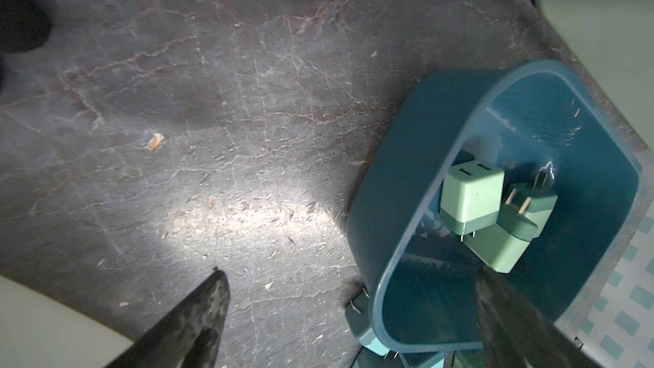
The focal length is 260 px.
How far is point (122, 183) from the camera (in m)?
0.123
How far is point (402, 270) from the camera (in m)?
0.210
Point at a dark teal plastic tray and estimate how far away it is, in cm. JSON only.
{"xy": [522, 115], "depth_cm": 20.3}
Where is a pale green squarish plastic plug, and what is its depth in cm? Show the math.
Location: (473, 182)
Opposite edges: (465, 234), (476, 161)
Span in the image = sqrt((476 - 465)^2 + (234 - 161)^2) = 74 px
Physical span: about 5.4 cm
Depth = focal length * physical span / span in the image = 260 * 5.4 / 74 = 19.0 cm
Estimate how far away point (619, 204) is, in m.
0.228
